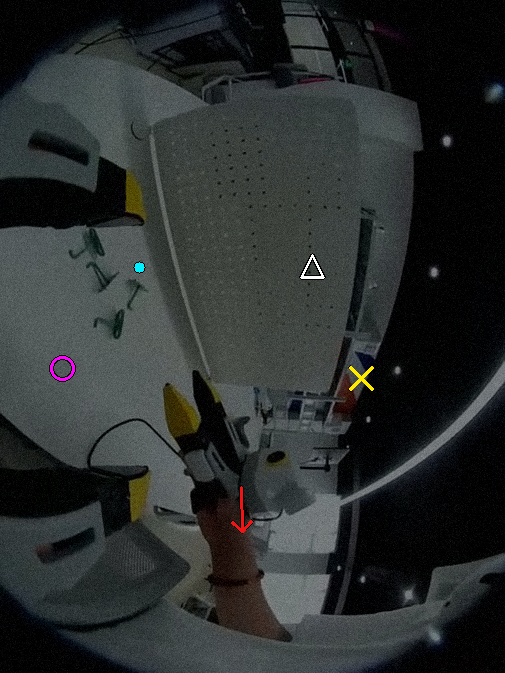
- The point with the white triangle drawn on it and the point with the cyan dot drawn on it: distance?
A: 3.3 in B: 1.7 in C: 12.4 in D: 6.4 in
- C: 12.4 in
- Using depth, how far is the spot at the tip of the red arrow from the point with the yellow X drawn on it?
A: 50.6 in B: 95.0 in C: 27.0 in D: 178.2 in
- D: 178.2 in
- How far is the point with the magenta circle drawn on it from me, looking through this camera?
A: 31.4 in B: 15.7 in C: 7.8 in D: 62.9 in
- C: 7.8 in
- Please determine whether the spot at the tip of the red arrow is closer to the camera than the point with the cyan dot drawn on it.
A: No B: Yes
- B: Yes
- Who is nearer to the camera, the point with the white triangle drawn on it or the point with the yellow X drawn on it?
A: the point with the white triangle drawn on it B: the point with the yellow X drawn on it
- A: the point with the white triangle drawn on it
